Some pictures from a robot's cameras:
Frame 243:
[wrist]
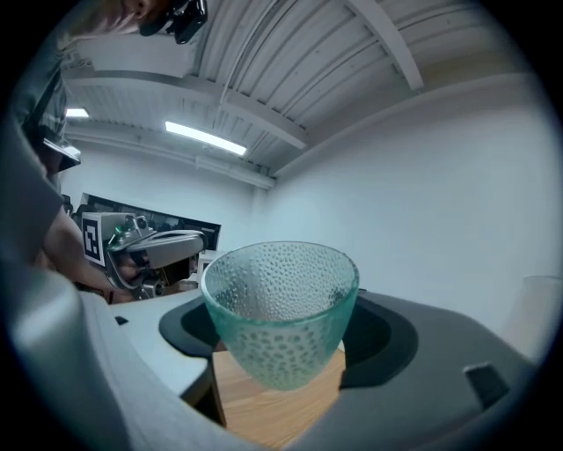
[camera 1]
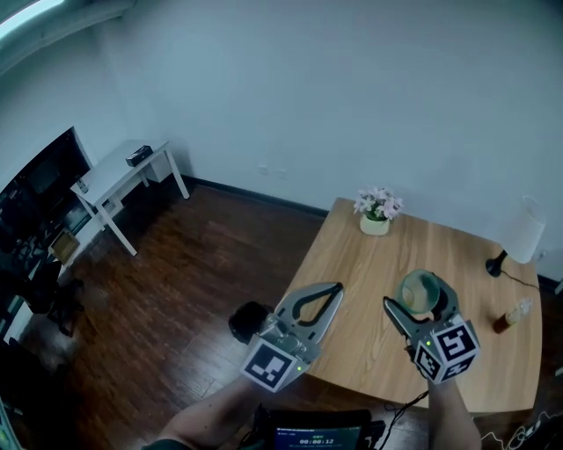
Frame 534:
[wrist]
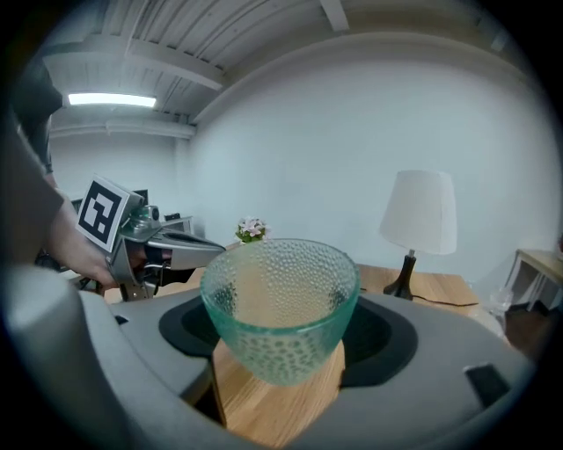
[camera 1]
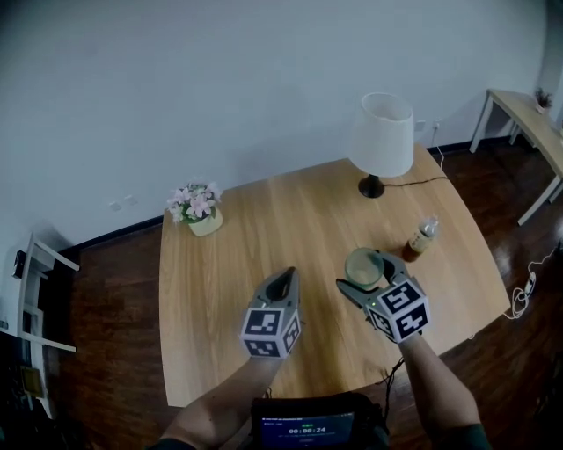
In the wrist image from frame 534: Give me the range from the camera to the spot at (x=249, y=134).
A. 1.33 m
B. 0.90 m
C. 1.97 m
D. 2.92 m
A
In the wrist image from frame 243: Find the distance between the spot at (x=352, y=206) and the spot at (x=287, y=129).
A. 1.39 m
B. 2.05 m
A
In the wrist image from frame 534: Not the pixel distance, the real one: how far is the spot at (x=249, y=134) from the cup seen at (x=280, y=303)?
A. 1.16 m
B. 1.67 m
B
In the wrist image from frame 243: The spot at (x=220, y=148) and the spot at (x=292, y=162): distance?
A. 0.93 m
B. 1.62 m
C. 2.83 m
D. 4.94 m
B
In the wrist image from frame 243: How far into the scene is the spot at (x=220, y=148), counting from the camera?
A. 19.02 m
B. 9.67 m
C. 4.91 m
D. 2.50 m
D
